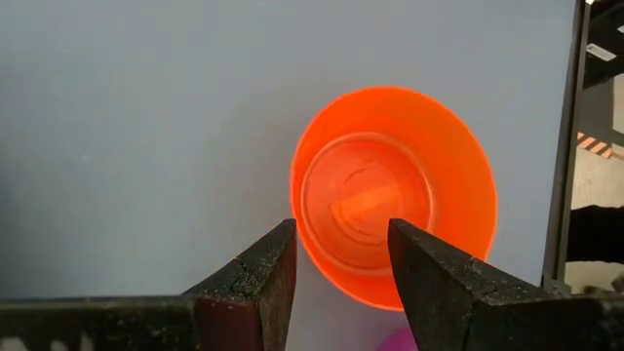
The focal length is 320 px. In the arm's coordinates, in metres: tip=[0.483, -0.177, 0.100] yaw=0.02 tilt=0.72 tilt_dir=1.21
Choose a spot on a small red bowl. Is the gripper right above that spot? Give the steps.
Small red bowl: at (396, 195)
Going straight down, the gripper lands at: (294, 251)
Gap right in the image ≈ 0.063 m
Gap up in the image ≈ 0.035 m
Image right, in the arm's axes = (cos(yaw), sin(yaw)) = (cos(0.02), sin(0.02)) = (1.000, 0.020)
Image up, in the arm's axes = (-sin(yaw), cos(yaw)) = (-0.020, 1.000)
Move = gap right × image right + gap up × image up = 0.063 × (1.000, 0.020) + 0.035 × (-0.020, 1.000) = (0.062, 0.036) m
New position = tip + move = (0.483, -0.177) + (0.062, 0.036) = (0.545, -0.141) m
Distance to move = √(0.062² + 0.036²) = 0.072 m
Lined up (within 0.02 m)? 0.072 ≥ 0.02, so no
